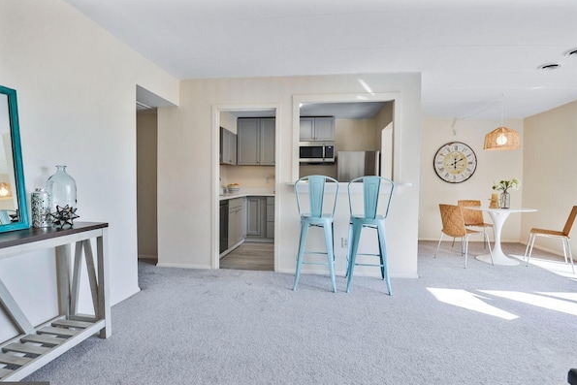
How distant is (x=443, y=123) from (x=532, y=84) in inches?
78.7

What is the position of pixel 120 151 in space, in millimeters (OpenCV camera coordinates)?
(-1577, -382, 2727)

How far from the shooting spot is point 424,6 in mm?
2082

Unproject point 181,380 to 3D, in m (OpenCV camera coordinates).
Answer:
(-0.59, 1.05, 1.59)

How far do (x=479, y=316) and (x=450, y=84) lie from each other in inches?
113

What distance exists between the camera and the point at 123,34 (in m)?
2.59

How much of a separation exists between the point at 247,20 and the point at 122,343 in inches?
101

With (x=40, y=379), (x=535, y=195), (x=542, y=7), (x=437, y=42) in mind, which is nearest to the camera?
(x=40, y=379)

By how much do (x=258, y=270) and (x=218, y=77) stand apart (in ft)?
8.23

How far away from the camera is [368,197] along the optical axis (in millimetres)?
2893

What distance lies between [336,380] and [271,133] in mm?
4589

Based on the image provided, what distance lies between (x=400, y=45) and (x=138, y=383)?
3257mm

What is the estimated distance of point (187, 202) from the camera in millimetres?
3745

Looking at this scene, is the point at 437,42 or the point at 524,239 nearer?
the point at 437,42

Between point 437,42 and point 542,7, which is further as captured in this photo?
point 437,42

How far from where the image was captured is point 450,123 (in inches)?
223

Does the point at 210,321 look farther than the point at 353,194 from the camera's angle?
No

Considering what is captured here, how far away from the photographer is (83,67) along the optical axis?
7.62ft

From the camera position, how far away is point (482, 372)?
5.42 ft

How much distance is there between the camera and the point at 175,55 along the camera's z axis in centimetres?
302

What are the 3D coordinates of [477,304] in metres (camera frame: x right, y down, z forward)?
(1.76, 1.04, 2.61)

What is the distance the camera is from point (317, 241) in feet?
11.7

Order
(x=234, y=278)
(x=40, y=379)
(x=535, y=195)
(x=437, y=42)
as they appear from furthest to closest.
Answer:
(x=535, y=195) → (x=234, y=278) → (x=437, y=42) → (x=40, y=379)
